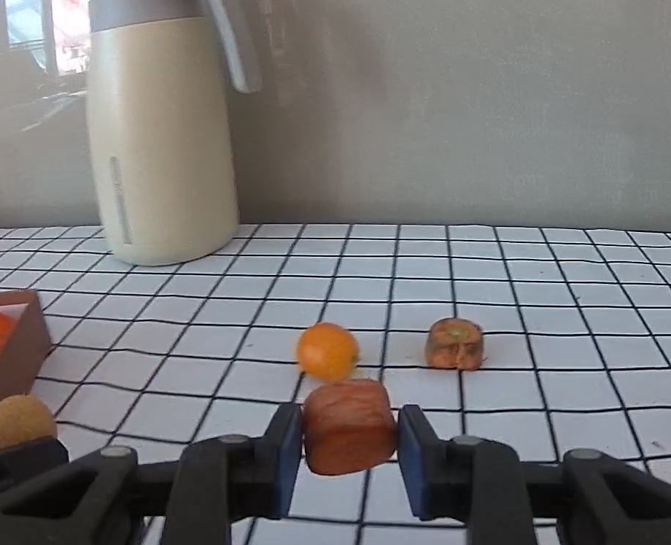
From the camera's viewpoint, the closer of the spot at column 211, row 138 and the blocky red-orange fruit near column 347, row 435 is the blocky red-orange fruit near column 347, row 435.
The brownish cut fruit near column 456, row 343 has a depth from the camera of 306 millimetres.
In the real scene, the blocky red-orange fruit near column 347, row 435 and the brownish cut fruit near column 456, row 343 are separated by 185 millimetres, point to point.
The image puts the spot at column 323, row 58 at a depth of 509 millimetres.
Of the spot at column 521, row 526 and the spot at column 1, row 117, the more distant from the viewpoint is the spot at column 1, row 117.
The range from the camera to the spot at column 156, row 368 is 332 millimetres.
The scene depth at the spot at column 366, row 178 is 553 millimetres.
